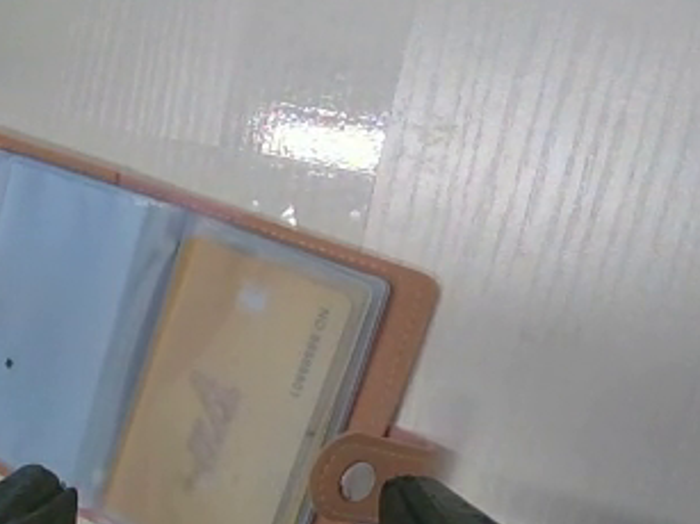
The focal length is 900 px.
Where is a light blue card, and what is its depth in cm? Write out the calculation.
Location: (42, 306)
Edge pixels: (0, 458), (90, 178)
Size in pixels = √((90 - 0)² + (458 - 178)²) = 294 px
Physical size ≈ 9.5 cm
Depth = focal length · physical size / size in pixels = 900 · 9.5 / 294 = 29.1 cm
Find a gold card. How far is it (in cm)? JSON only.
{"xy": [224, 411], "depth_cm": 25.1}
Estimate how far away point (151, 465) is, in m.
0.263
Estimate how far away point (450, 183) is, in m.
0.224
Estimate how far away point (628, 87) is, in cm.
20.5
